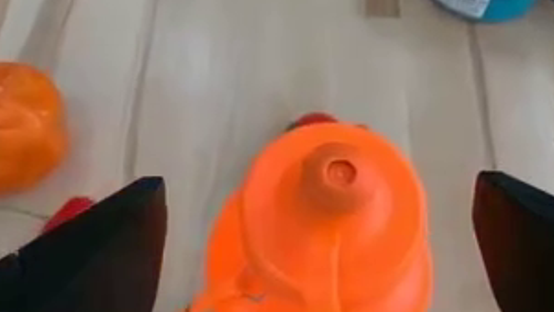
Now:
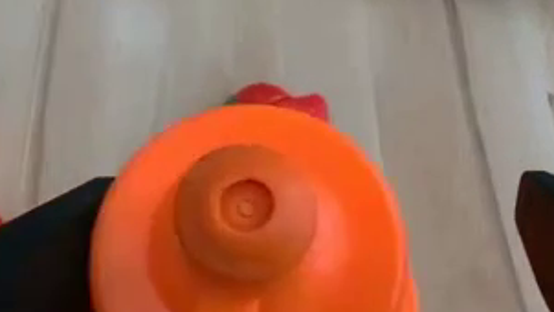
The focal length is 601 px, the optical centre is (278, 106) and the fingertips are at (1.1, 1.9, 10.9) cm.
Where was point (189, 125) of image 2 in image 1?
[297, 132]
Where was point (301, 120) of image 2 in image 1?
[367, 134]
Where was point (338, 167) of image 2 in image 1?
[389, 163]
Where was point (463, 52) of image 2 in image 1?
[485, 98]
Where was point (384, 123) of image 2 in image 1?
[417, 153]
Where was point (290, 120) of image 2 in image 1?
[361, 133]
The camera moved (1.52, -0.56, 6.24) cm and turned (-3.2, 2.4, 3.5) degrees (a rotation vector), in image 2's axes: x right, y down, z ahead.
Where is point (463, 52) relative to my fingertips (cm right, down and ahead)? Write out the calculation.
Match in image 1: (485, 98)
Lens distortion: small
Without the rotation = (485, 98) rotated by (3.2, -2.4, -3.5) degrees = (456, 53)
Parallax in x = 456 - 463 = -7 px, too small to triangulate
Depth ≈ 31.1 cm
Right of the camera = (x - centre x) * depth / focal length = (463 - 278) * 31.1 / 601 = 9.6 cm
Down from the camera = (y - centre y) * depth / focal length = (52 - 106) * 31.1 / 601 = -2.8 cm
From the fingertips = (right, down, depth) - fingertips = (9.6, -2.8, 31.1) - (1.1, 1.9, 10.9) = (8.5, -4.7, 20.2) cm
Between the fingers? no
